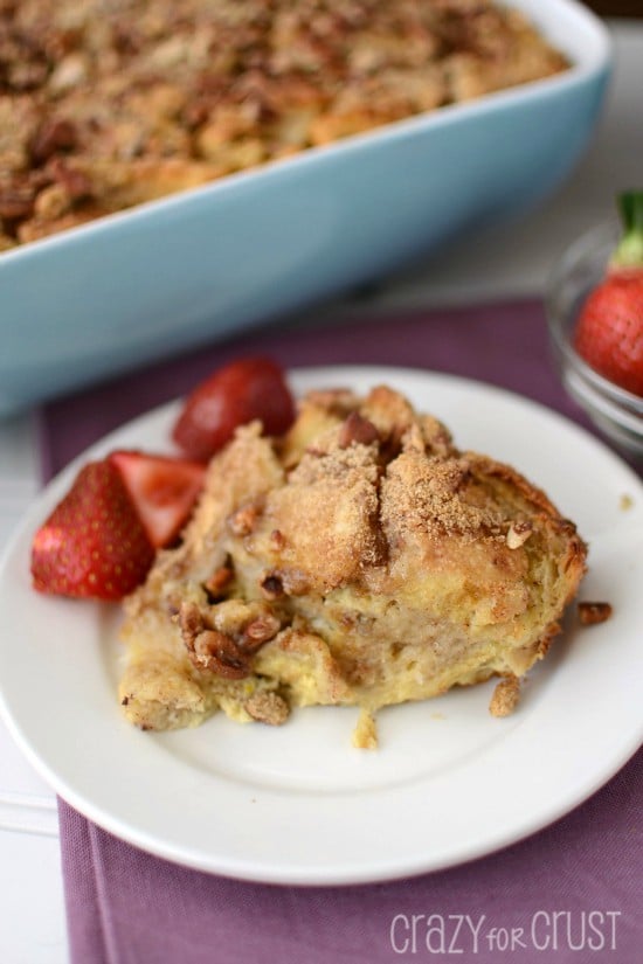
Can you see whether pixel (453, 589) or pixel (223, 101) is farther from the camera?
pixel (223, 101)

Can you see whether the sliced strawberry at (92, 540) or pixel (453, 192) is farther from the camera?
pixel (453, 192)

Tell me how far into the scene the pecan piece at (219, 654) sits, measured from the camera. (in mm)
431

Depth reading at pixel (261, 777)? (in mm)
420

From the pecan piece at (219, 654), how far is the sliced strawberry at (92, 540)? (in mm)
60

